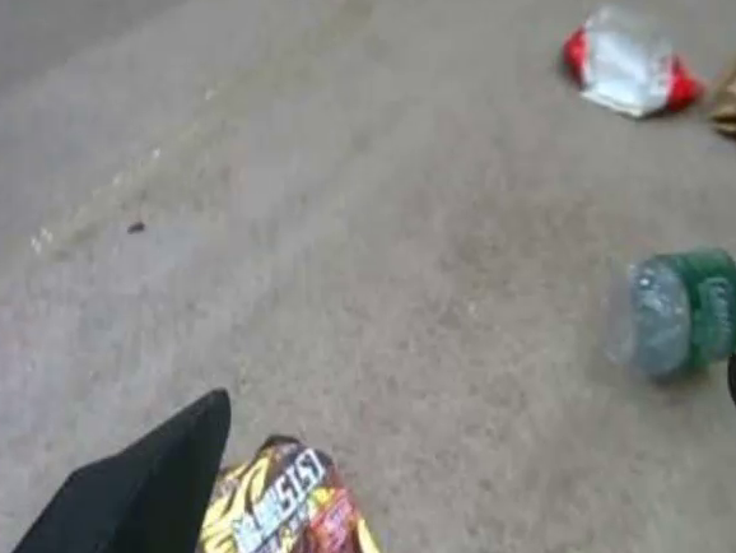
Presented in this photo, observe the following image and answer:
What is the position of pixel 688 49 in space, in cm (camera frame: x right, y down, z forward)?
(41.8, -22.4, 78.9)

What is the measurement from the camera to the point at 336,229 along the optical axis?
49.5 centimetres

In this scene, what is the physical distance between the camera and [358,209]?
0.514 m

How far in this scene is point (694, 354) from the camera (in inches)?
15.07

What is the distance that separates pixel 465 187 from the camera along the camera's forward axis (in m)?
0.546

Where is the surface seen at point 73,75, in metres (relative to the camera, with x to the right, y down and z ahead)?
(-0.278, -0.143, 0.632)

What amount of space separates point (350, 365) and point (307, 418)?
43mm

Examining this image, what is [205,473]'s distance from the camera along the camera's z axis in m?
0.110

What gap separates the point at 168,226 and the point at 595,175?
0.373 meters

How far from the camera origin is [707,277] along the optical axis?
0.381 meters

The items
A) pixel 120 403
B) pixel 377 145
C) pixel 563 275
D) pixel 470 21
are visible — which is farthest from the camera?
pixel 470 21

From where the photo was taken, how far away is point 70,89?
61.4 centimetres

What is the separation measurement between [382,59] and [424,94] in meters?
0.073

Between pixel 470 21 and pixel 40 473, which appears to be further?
pixel 470 21

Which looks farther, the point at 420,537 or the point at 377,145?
the point at 377,145

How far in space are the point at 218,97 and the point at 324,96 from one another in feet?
0.328

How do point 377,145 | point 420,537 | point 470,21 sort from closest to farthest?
point 420,537 < point 377,145 < point 470,21

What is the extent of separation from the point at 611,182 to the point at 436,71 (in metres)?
0.219

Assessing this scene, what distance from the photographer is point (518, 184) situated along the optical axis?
1.819 feet

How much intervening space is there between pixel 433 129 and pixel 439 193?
0.287 ft

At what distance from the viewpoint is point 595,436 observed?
376mm

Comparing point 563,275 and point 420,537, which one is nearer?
point 420,537

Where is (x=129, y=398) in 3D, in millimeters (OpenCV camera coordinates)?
(-140, 54, 382)
